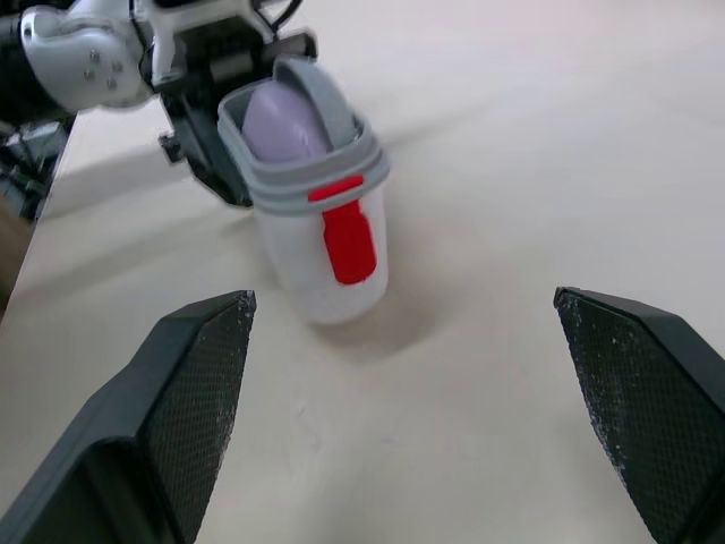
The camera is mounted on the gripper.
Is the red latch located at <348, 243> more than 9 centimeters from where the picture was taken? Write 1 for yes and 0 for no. 1
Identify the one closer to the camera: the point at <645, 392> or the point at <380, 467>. point at <645, 392>
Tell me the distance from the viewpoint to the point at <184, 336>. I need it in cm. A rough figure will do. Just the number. 7
